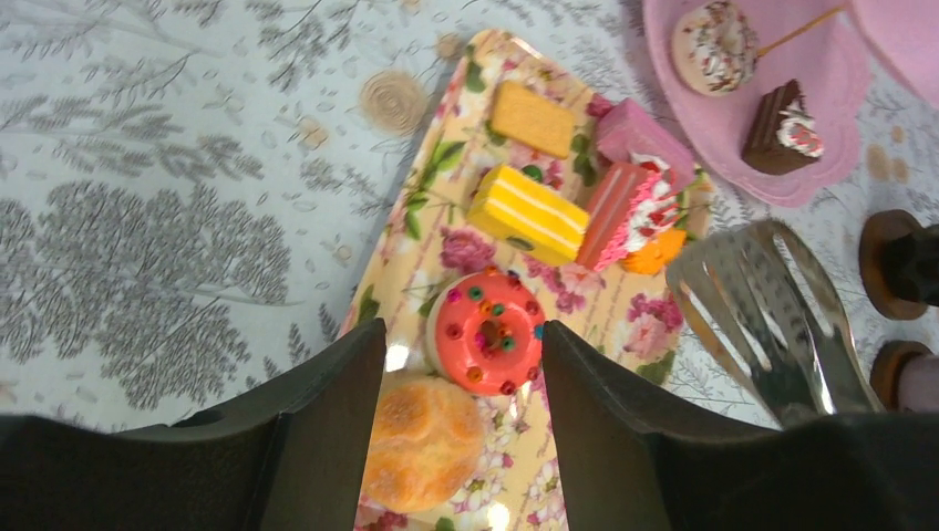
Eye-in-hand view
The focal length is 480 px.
Question: which object is farther from the fingertips, the yellow cake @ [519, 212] or the floral tray @ [615, 304]? just the name please.
Answer: The floral tray

Question: Where the yellow cake @ [519, 212] currently is, that's where the red doughnut @ [487, 312] should go; what's the move in the camera's left/right, up/down and forward/back directions?
Answer: Right by 19 mm, then up by 54 mm, then forward by 17 mm

